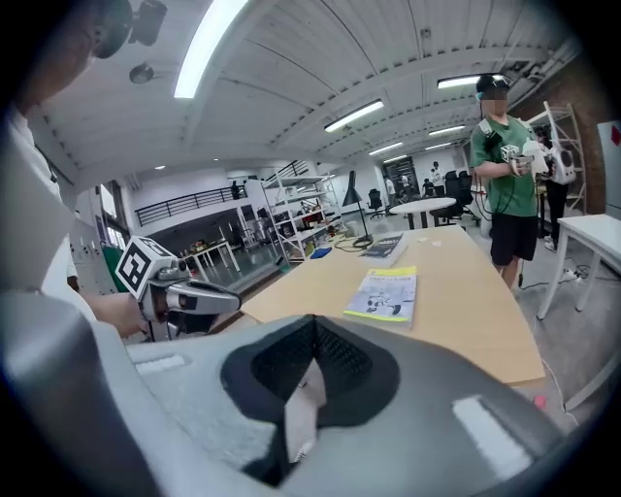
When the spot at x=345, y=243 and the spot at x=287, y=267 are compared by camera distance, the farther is the spot at x=287, y=267.
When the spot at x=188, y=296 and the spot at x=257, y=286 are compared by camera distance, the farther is the spot at x=257, y=286.
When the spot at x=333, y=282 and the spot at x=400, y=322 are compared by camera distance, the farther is the spot at x=333, y=282.
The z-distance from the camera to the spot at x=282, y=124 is 234.1 cm.
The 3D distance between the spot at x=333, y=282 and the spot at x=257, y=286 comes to 217.1 cm.
